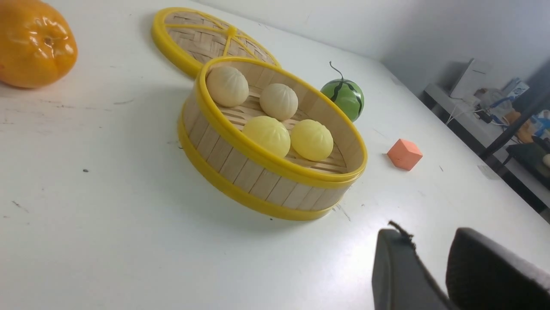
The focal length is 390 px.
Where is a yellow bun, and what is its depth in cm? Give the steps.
Pixel: (264, 129)
Endpoints: (249, 120), (289, 146)
Span in pixels = √((289 - 249)² + (146 - 120)²) = 48 px
Physical span ≈ 5.1 cm
Depth = focal length · physical span / span in pixels = 390 · 5.1 / 48 = 41.4 cm
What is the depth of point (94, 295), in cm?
25.5
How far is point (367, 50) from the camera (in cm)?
109.5
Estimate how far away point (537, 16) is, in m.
1.31
